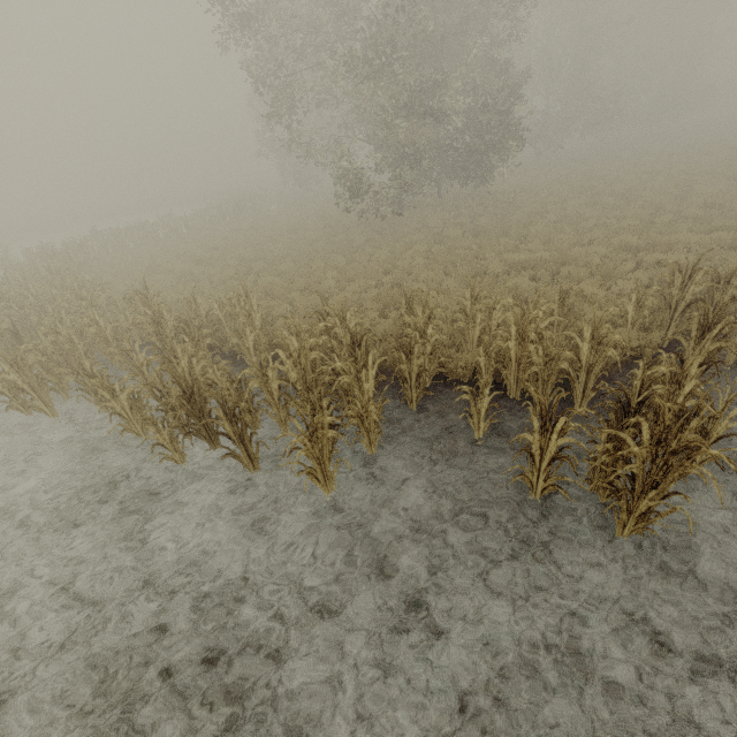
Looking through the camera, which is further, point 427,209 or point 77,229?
point 77,229

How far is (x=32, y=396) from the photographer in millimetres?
8344

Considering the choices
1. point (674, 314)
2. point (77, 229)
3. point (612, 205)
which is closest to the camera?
point (674, 314)

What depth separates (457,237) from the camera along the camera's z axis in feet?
53.9

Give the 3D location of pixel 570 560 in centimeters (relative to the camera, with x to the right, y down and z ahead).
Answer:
(245, 233, 447)

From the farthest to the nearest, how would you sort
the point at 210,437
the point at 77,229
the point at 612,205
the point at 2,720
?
the point at 77,229, the point at 612,205, the point at 210,437, the point at 2,720

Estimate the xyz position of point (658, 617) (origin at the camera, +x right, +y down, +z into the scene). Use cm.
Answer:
(304, 262, 387)

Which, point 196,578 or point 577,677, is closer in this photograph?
point 577,677

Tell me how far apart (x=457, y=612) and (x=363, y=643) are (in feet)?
3.63

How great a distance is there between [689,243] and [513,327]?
10.3m

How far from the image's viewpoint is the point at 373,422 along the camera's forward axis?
5.84 metres

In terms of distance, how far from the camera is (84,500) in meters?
6.48

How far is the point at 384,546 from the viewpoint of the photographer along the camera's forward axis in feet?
16.2

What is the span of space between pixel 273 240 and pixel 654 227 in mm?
17911

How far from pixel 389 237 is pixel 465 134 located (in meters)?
7.17

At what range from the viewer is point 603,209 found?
16.6 meters

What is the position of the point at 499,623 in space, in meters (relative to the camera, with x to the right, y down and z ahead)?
(1.43, 2.79, 4.03)

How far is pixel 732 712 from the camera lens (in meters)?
3.23

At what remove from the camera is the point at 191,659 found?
4160 mm

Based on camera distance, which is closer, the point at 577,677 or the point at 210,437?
the point at 577,677
